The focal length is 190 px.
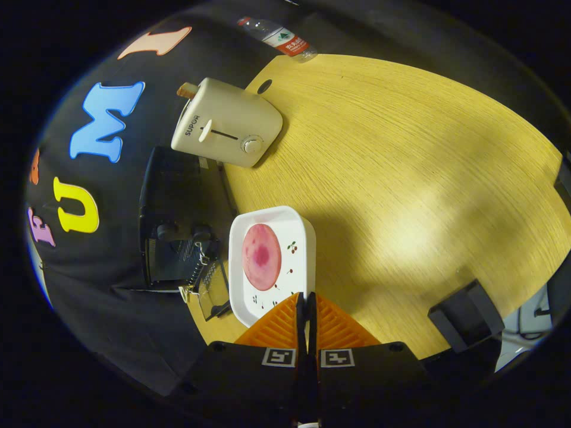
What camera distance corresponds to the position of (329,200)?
0.741 feet

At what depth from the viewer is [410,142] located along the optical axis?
157 millimetres

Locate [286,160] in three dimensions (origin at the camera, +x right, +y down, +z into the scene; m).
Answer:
(0.001, -0.100, 0.301)

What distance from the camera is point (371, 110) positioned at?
199mm

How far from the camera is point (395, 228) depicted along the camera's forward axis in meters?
0.158

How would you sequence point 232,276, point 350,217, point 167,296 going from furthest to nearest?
point 167,296
point 232,276
point 350,217

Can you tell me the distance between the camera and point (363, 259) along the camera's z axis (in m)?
0.177

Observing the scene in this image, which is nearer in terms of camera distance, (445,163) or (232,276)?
(445,163)

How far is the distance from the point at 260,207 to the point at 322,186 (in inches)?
5.18

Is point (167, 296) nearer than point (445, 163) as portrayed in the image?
No

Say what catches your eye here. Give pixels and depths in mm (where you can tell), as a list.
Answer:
- tray [303,238]
- tabletop [403,178]: 160 mm

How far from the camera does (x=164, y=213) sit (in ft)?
0.947

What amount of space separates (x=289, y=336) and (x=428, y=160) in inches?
7.92

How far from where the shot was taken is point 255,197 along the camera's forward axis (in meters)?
0.346

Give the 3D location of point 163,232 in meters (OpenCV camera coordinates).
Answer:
(-0.206, 0.034, 0.271)

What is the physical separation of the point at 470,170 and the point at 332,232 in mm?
170

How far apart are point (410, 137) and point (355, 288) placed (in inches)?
7.73

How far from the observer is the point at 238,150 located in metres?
0.294
